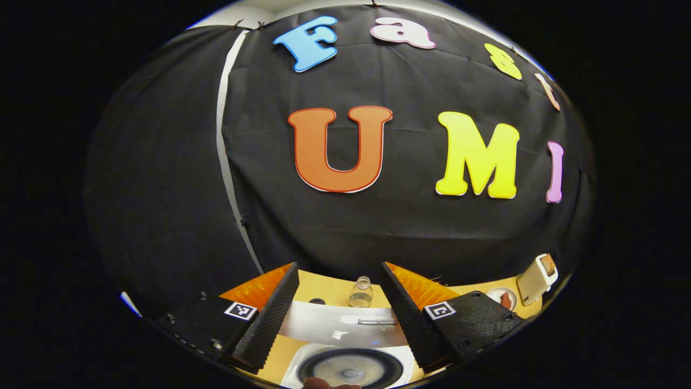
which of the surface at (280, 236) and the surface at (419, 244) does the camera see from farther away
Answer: The surface at (280, 236).
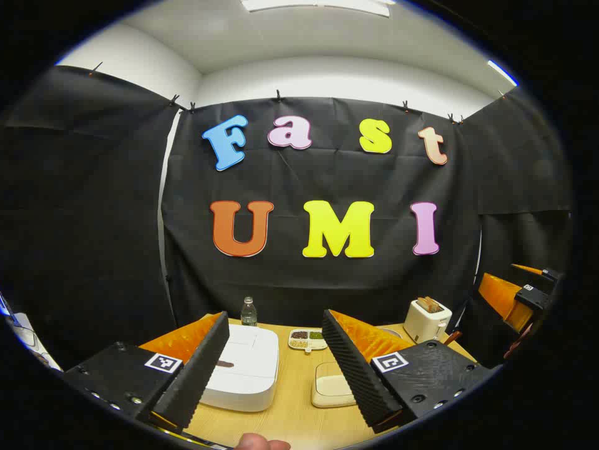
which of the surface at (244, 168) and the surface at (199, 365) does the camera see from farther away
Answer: The surface at (244, 168).
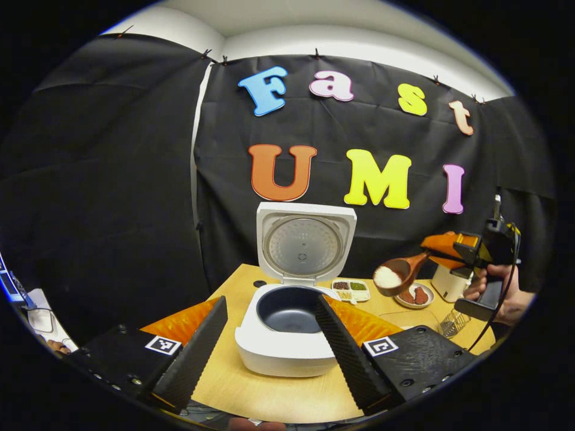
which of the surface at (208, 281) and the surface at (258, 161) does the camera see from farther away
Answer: The surface at (208, 281).
